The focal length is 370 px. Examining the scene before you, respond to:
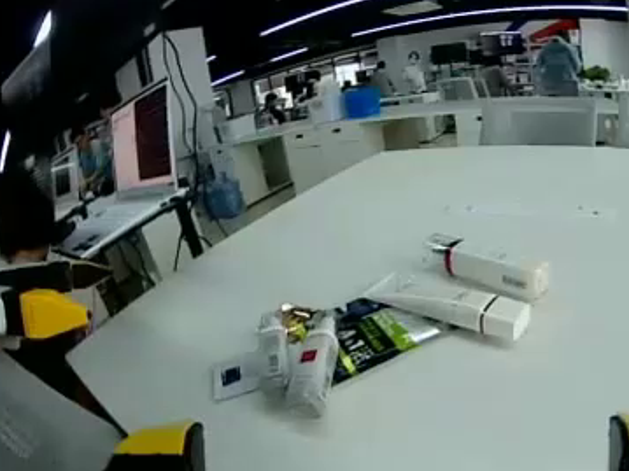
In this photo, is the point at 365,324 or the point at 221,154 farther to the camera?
the point at 221,154

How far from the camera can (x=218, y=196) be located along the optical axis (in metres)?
3.770

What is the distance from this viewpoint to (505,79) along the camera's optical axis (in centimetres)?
362.6

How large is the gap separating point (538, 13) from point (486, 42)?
145.0 centimetres

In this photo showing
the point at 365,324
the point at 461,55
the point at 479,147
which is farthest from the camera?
the point at 461,55

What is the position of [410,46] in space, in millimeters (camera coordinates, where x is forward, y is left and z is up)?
(5253, -1383, 3085)

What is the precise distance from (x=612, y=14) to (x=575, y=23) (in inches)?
26.79

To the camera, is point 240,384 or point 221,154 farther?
point 221,154

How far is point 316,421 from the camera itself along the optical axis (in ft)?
0.917

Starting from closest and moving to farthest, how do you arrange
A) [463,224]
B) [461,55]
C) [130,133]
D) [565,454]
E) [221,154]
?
[565,454]
[463,224]
[130,133]
[221,154]
[461,55]

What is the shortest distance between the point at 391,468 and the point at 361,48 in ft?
19.977

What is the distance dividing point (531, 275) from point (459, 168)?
1.979 ft

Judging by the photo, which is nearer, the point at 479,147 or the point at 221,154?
the point at 479,147

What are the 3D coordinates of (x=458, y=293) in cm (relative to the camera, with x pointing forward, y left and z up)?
(34.3, -14.2, -5.8)

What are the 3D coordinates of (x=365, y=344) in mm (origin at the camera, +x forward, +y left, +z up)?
(351, -48, -107)

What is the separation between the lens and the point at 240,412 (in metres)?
0.312

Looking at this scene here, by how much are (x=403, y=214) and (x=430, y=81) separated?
523.5 cm

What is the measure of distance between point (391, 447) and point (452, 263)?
248 millimetres

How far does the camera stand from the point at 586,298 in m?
0.304

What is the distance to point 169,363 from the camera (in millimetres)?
417

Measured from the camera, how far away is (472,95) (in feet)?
10.173

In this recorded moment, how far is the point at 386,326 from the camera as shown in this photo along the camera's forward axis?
0.366m

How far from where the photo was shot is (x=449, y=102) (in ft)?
10.067
